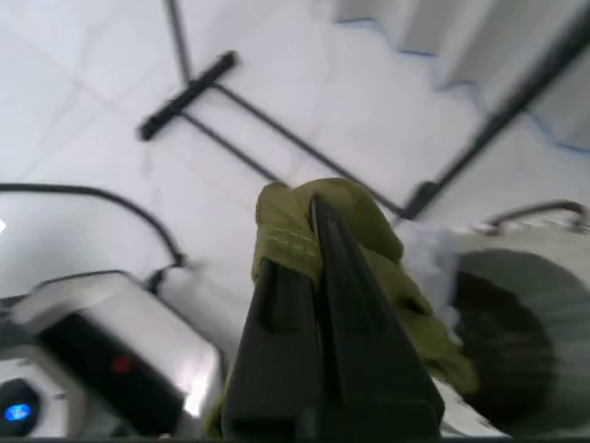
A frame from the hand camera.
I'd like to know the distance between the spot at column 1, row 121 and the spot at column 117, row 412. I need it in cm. ~93.9 cm
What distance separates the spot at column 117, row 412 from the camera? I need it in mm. ~627 mm
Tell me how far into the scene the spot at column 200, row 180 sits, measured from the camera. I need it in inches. ~42.9 in
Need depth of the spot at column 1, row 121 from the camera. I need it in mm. ~1081 mm
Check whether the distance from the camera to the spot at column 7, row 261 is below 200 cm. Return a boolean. True
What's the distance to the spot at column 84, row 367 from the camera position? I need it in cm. ~65.0 cm
